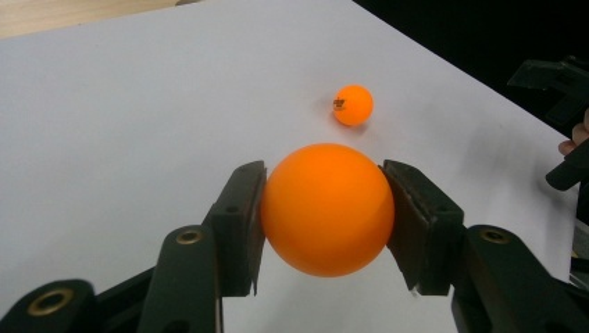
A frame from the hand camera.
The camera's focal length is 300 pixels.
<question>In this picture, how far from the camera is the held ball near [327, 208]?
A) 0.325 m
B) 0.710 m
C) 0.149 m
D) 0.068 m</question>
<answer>D</answer>
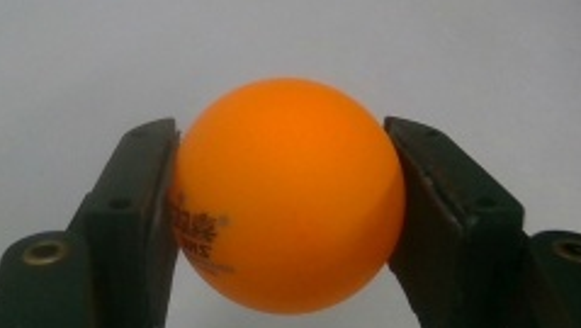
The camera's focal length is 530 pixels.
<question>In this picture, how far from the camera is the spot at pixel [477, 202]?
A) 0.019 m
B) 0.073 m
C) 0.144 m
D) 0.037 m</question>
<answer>B</answer>
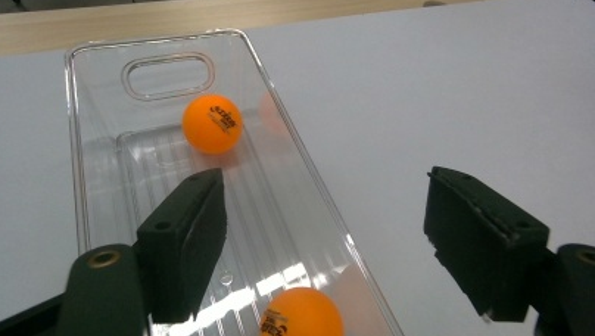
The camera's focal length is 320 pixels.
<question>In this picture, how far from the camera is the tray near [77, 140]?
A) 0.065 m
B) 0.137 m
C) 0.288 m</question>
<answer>B</answer>
